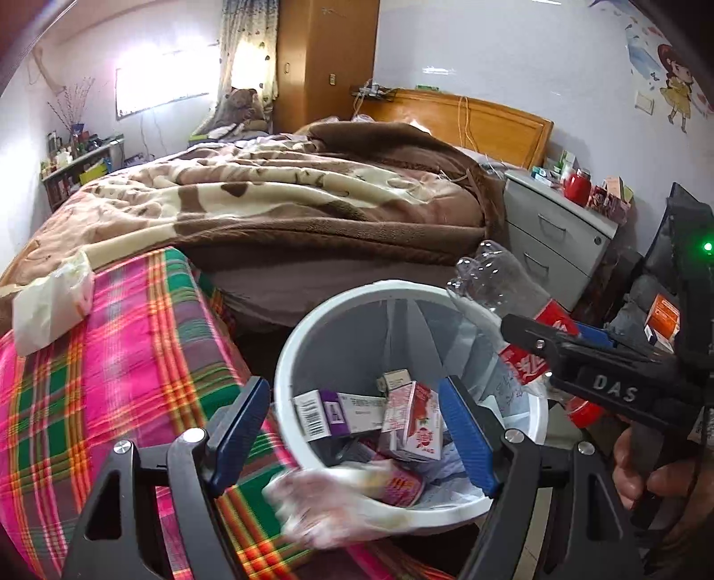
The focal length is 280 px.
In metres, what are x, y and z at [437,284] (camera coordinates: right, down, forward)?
(0.212, -0.060, 0.667)

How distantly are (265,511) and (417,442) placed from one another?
5.38 inches

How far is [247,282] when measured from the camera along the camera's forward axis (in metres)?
0.44

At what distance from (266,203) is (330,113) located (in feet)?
4.90

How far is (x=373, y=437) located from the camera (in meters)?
0.23

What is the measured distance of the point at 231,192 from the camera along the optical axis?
0.56m

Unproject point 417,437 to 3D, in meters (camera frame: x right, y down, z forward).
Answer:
(0.055, 0.110, 0.214)

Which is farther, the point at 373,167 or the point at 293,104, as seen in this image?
the point at 293,104

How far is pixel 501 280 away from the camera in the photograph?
163mm

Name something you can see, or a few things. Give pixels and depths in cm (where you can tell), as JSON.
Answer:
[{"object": "bin", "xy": [408, 446], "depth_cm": 20.4}, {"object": "tissue pack", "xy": [51, 308]}, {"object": "plaid cover", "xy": [112, 379]}, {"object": "plastic glove", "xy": [339, 504]}]

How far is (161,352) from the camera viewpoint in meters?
0.20

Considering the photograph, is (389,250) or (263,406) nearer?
(263,406)

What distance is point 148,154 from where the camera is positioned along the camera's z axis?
1.56 m

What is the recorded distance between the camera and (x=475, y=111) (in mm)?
948

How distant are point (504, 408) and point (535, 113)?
1.27 meters

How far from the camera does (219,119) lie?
5.409 ft

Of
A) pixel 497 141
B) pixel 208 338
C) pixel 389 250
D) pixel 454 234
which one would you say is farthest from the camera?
pixel 497 141

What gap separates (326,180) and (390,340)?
480 millimetres
